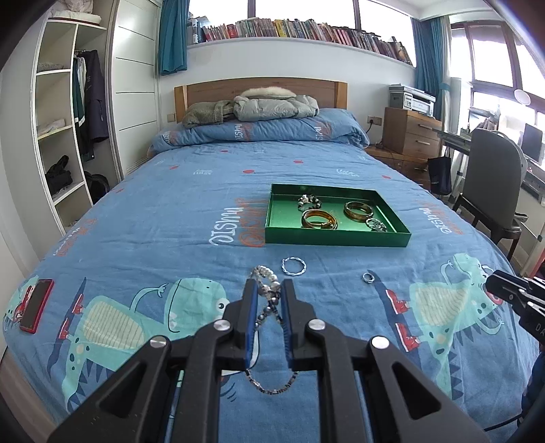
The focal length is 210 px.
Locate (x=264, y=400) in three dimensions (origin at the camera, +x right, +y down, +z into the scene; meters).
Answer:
(-0.005, 0.188, 0.173)

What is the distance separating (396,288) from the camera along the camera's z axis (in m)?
0.288

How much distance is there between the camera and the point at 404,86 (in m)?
1.251

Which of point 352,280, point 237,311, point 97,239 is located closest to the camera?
point 237,311

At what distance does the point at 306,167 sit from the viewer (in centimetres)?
81.4

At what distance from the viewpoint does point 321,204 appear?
0.510m

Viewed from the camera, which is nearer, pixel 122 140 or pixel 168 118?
pixel 122 140

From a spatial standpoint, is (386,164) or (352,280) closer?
(352,280)

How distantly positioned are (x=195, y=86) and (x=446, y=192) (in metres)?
2.463

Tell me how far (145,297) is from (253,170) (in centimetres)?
59.4

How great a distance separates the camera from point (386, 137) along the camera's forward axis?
1.723m

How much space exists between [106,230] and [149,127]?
155.8cm

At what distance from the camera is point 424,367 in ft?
0.565

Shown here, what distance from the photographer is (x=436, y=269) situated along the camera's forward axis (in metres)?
0.311

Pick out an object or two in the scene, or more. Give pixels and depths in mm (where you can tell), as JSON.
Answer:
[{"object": "necklace", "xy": [267, 296]}, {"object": "small ring", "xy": [368, 277]}, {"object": "bed", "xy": [136, 218], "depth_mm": 488}, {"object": "twisted hoop", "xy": [293, 265]}, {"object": "tray", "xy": [336, 239], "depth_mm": 373}]

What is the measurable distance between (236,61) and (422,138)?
1.831 meters

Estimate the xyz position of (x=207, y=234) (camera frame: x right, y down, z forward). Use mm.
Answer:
(-126, 11, 412)

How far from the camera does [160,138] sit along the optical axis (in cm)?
123.5
